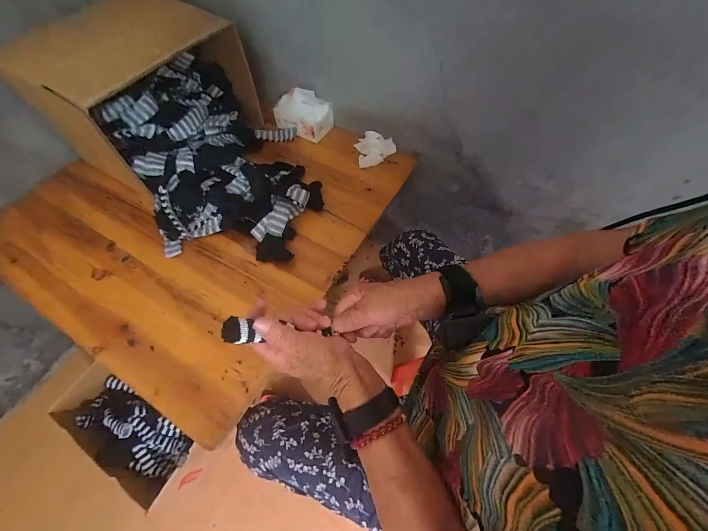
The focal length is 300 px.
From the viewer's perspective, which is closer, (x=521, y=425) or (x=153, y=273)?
(x=521, y=425)

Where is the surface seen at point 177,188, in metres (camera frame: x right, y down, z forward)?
(-0.371, -0.162, 0.631)

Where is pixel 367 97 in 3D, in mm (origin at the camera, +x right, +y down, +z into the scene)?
(32, -400, 714)

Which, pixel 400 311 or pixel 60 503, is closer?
pixel 400 311

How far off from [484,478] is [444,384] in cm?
14.0

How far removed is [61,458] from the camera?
2.612ft

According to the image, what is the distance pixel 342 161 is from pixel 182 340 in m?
0.53

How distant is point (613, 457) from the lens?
15.4cm

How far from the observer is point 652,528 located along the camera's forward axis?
127mm

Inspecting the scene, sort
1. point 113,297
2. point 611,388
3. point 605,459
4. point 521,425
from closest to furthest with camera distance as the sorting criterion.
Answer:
point 605,459
point 611,388
point 521,425
point 113,297

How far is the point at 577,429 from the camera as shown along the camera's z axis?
177 millimetres

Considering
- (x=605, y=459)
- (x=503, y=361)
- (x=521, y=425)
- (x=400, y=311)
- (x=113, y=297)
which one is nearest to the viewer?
(x=605, y=459)

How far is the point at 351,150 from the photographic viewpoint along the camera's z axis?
2.493ft

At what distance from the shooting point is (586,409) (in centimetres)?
18.2

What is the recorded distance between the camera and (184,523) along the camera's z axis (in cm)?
78.0

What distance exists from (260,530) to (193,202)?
871 mm

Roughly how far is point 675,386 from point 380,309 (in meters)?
0.23

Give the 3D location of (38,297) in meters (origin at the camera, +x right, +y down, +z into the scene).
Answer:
(-0.594, 0.061, 0.567)

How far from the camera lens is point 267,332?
307mm

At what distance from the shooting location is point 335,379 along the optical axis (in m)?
0.31

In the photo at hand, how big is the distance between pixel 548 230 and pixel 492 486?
674 millimetres

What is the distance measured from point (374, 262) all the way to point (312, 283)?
55.5 cm

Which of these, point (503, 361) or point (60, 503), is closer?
point (503, 361)
